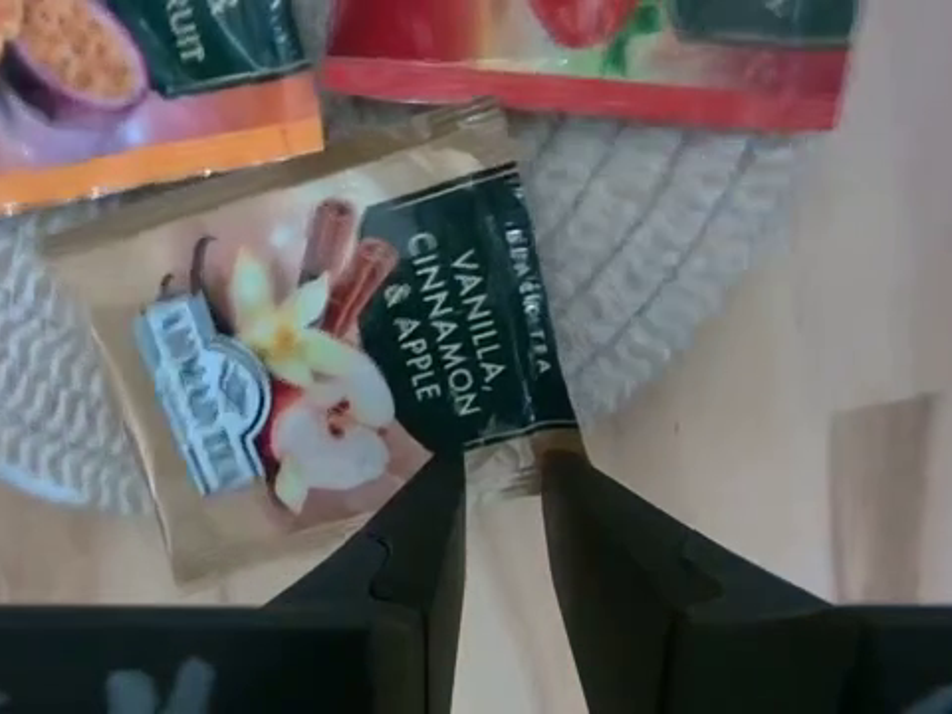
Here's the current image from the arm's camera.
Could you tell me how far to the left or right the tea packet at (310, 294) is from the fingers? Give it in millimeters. Maybe 32 millimeters to the left.
